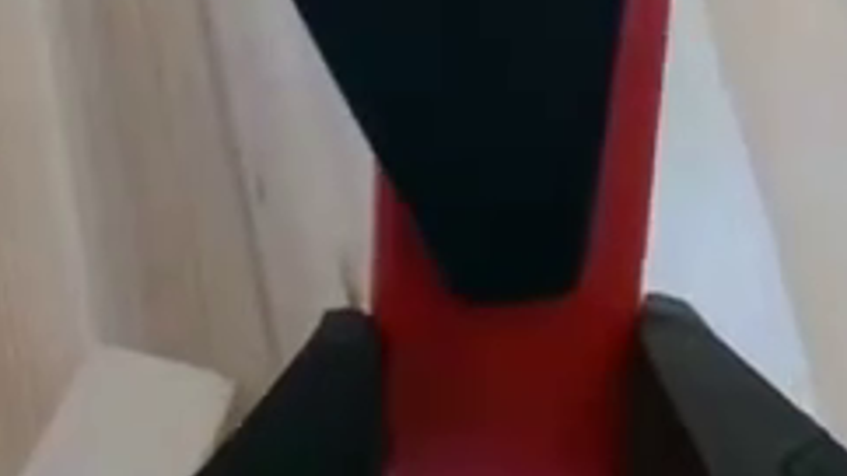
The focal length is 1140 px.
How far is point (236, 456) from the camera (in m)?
0.074
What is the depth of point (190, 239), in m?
0.223
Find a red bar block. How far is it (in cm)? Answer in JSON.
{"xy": [509, 372], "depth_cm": 9.6}
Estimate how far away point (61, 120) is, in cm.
22.9
